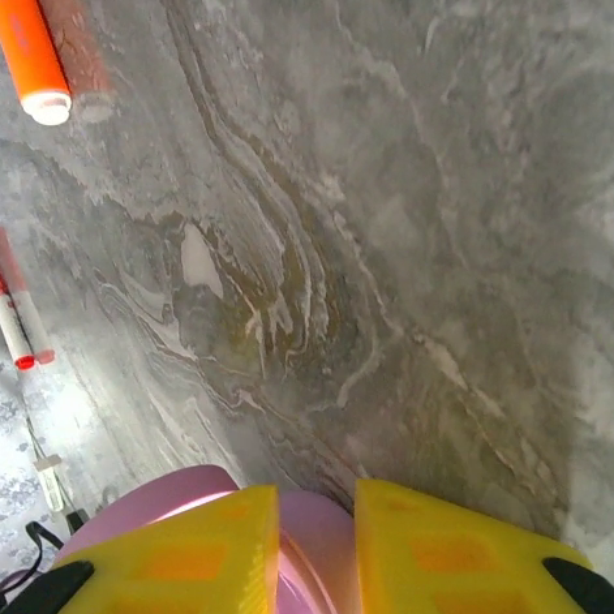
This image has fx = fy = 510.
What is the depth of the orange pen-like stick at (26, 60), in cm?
16.6
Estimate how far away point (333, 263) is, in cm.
8.9
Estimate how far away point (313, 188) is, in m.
0.088
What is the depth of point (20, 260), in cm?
35.6
